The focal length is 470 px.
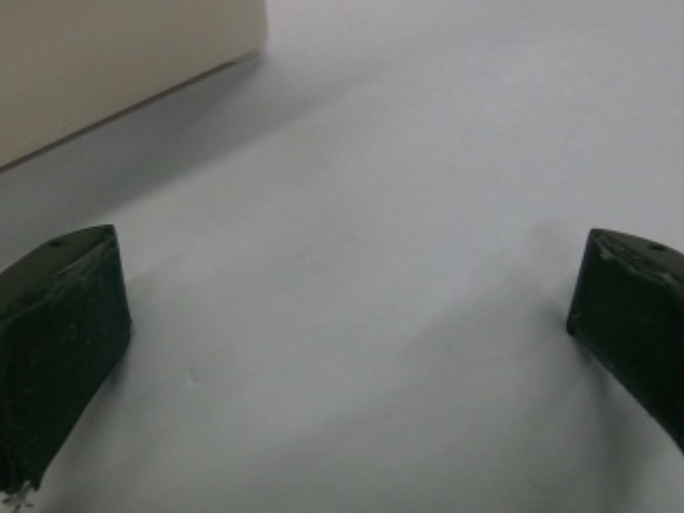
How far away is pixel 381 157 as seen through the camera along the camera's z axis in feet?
0.385

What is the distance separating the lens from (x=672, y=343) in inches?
2.56

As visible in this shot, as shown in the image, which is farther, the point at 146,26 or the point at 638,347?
the point at 146,26

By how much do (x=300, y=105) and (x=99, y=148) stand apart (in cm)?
5.2

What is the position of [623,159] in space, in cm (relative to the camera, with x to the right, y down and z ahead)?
(7.2, -2.5, 12.3)

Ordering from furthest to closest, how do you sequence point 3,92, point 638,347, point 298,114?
point 298,114 → point 3,92 → point 638,347

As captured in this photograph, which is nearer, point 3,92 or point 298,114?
point 3,92

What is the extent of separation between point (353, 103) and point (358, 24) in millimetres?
30

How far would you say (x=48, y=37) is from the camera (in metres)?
0.089

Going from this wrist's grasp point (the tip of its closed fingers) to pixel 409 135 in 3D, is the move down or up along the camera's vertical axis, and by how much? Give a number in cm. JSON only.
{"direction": "up", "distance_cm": 3.9}

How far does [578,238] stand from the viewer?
0.366 feet

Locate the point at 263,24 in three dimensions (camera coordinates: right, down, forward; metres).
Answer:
(-0.021, -0.062, 0.122)

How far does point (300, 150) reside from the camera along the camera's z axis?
0.116 meters

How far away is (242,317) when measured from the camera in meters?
0.097

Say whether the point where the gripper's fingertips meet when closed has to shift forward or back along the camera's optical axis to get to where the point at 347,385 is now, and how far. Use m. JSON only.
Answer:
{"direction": "back", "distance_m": 0.021}

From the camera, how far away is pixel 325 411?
91 millimetres

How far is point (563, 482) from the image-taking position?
0.290 ft

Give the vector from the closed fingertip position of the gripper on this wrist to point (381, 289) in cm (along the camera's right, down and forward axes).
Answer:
(0.5, 0.0, -1.2)

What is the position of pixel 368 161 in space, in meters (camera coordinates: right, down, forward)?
(0.006, -0.024, 0.116)

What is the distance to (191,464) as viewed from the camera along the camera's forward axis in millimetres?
85

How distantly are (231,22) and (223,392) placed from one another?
0.089 m

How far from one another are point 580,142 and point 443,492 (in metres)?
0.093

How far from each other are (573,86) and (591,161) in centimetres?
2.5

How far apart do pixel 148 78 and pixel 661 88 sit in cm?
13.8

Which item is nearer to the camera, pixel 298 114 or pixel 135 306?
pixel 135 306

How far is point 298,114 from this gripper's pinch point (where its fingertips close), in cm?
4.8

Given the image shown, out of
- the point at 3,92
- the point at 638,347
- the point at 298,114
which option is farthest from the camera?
the point at 298,114
